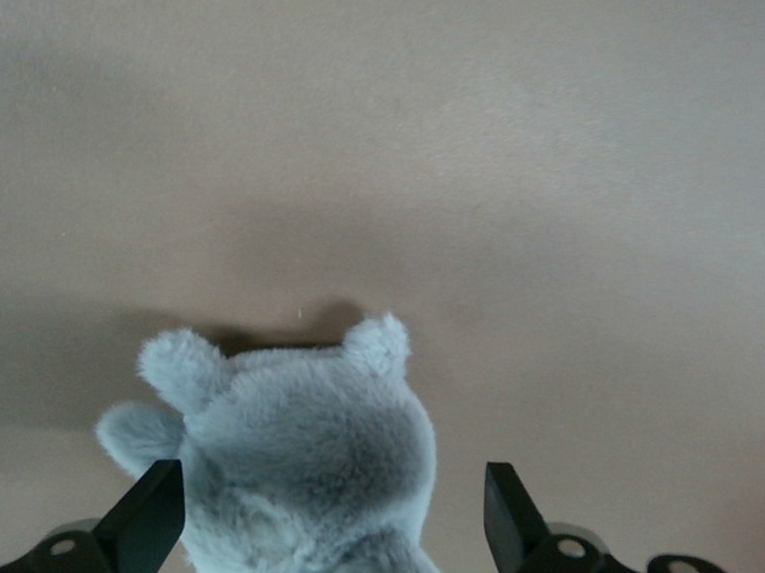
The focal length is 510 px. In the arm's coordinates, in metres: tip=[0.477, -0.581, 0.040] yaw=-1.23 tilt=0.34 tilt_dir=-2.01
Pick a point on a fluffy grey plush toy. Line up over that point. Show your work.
Fluffy grey plush toy: pixel (311, 450)
Going straight down, the gripper lands at: (334, 490)
Gap right in the image ≈ -0.008 m
Gap up in the image ≈ 0.023 m
Image right, in the arm's axes = (cos(yaw), sin(yaw)) = (cos(-1.23), sin(-1.23)) = (0.334, -0.942)
Image up, in the arm's axes = (-sin(yaw), cos(yaw)) = (0.942, 0.334)
Move = gap right × image right + gap up × image up = -0.008 × (0.334, -0.942) + 0.023 × (0.942, 0.334) = (0.019, 0.015) m
Target = tip + move = (0.477, -0.581) + (0.019, 0.015) = (0.496, -0.566) m
Distance to move = √(0.019² + 0.015²) = 0.024 m
Lined up already (within 0.02 m)? 0.024 ≥ 0.02, so no
